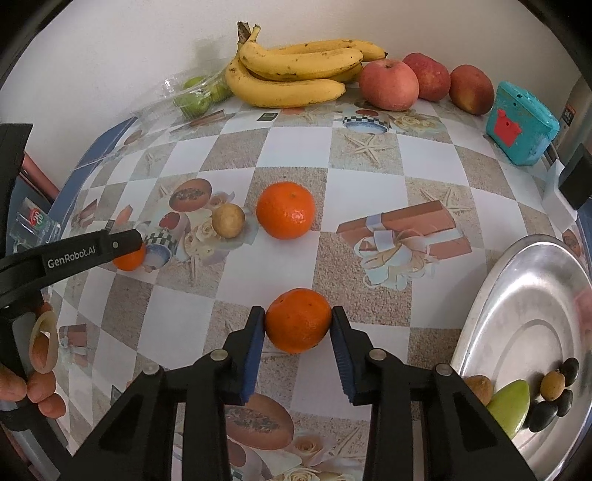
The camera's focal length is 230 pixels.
> Rejecting the object shown higher in the frame, which of the small brown round fruit @ (228, 221) or the smooth orange mandarin @ (298, 320) would be chosen?
the smooth orange mandarin
> Suppose scene points in front of the lens get negative z values. Which object's z is the minimum of the two, the smooth orange mandarin @ (298, 320) or the small brown round fruit @ (228, 221)?
the small brown round fruit
> If a portrait-mode effect kept the foreground crisp and blurred the background, which of the smooth orange mandarin @ (298, 320) or the small brown round fruit @ (228, 221) would end up blurrier?
the small brown round fruit
